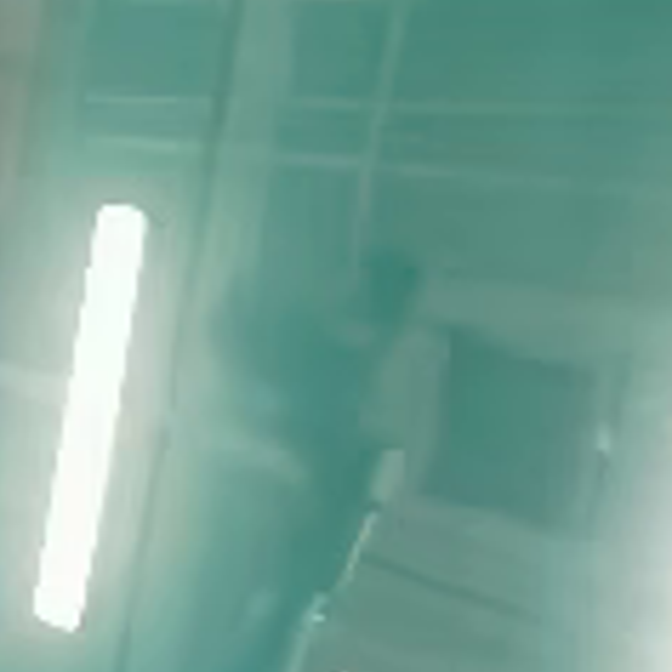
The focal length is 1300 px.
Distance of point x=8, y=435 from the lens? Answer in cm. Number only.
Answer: 63.8
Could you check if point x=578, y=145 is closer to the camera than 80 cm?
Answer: yes
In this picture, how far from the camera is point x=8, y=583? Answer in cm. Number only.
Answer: 62.7
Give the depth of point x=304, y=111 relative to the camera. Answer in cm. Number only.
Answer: 53.9
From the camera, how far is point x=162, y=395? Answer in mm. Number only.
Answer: 573
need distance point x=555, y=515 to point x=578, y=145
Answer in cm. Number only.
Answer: 12.6
